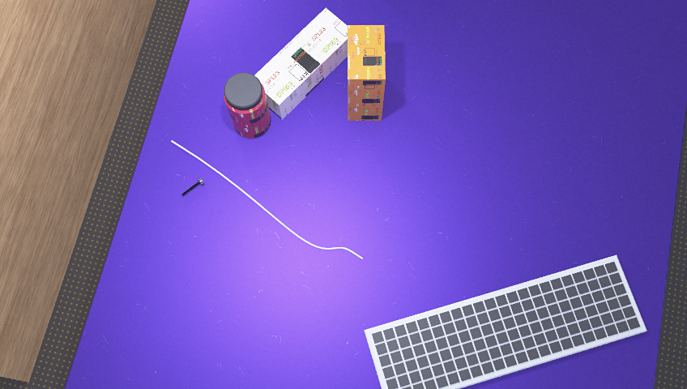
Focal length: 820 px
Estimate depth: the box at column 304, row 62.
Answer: 1.39m.
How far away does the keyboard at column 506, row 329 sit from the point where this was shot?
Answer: 1.31m.
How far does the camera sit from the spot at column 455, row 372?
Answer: 1.29m.
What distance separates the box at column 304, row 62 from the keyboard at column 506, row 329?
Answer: 0.55m.
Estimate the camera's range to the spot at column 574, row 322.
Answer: 1.32m.
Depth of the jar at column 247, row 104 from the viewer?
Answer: 1.30m.
